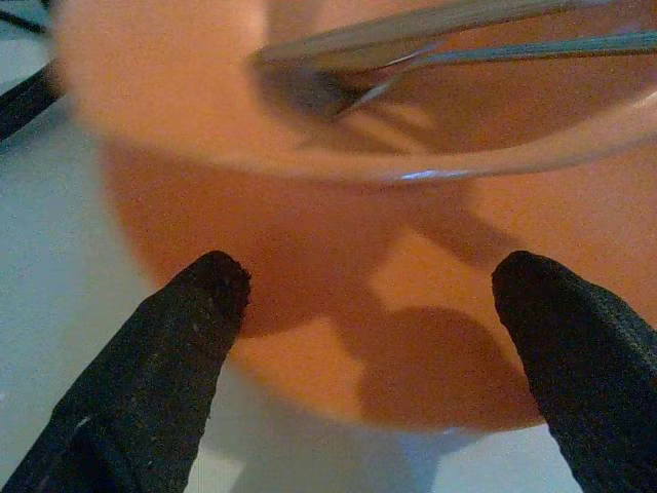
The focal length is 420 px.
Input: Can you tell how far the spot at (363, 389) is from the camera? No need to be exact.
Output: From the lens, the spot at (363, 389) is about 0.09m away.
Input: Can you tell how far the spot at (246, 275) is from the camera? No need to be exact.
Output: From the lens, the spot at (246, 275) is about 0.10m away.
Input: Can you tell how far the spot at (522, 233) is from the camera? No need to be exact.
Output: From the lens, the spot at (522, 233) is about 0.12m away.
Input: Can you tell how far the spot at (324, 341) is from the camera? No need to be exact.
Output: From the lens, the spot at (324, 341) is about 0.10m away.
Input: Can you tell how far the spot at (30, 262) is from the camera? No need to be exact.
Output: From the lens, the spot at (30, 262) is about 0.13m away.
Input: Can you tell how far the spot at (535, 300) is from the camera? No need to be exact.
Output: From the lens, the spot at (535, 300) is about 0.08m away.
